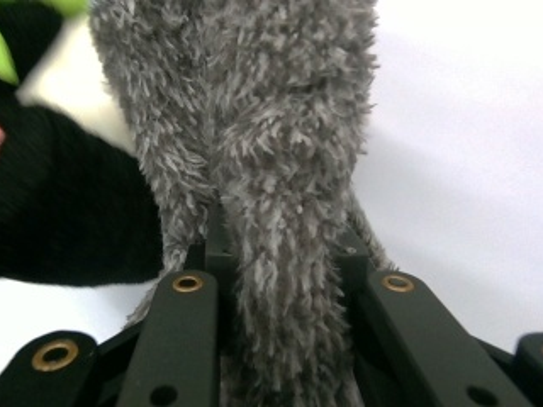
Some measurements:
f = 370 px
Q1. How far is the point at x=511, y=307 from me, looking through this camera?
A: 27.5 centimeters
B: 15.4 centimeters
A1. B

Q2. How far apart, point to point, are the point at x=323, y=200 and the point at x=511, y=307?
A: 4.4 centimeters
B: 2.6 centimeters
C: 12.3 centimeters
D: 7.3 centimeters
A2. C

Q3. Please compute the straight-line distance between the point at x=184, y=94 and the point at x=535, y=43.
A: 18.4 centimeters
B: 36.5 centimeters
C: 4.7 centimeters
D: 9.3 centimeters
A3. A

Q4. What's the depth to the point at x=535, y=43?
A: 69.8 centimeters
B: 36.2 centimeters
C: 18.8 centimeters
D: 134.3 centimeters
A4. C

